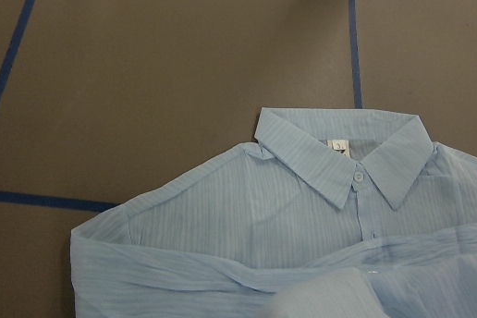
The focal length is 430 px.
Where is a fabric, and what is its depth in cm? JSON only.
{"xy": [263, 219], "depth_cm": 43.5}
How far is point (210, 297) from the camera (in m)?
0.39
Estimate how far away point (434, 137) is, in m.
0.54
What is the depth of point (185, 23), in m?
0.52
